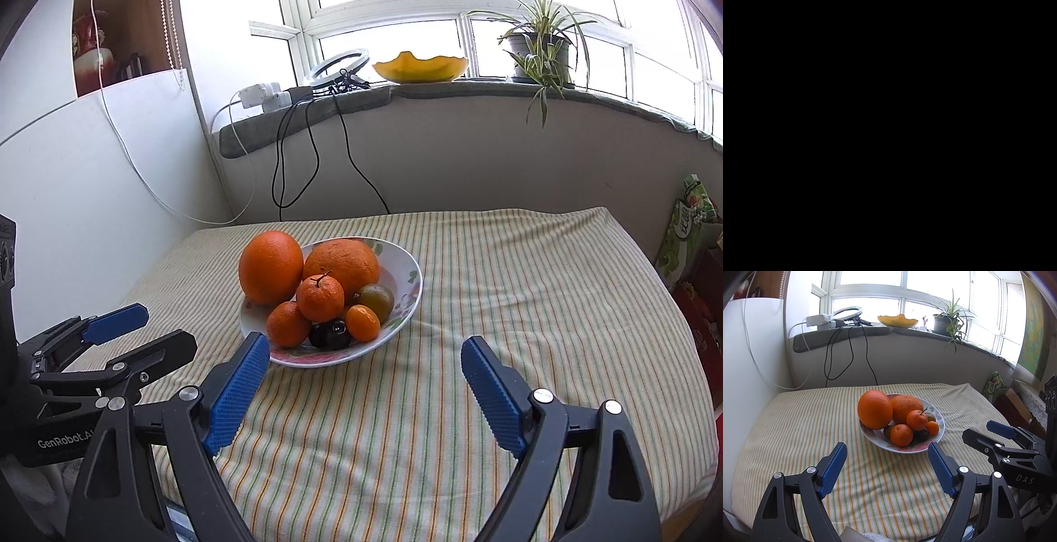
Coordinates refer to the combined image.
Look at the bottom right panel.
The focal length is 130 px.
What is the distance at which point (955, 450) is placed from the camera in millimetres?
230

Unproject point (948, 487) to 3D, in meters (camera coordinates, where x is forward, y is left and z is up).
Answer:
(0.065, -0.040, -0.050)

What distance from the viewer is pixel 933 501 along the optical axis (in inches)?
5.92

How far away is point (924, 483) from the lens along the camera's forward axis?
6.93 inches

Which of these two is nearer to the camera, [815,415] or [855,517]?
[855,517]

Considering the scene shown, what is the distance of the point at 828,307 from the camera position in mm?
804

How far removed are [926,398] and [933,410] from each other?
10.5 centimetres

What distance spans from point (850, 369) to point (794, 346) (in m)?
0.287

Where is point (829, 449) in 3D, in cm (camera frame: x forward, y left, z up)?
(21.8, 11.0, -7.5)

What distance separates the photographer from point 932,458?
0.103 meters

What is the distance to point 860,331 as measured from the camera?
1.396 ft

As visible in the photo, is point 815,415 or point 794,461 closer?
point 794,461

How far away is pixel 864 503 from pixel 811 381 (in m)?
0.526

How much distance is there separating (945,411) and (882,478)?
0.253 m

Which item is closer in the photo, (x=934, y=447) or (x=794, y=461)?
(x=934, y=447)

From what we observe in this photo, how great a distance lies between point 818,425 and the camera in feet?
0.878

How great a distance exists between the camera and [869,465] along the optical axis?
20.0 cm
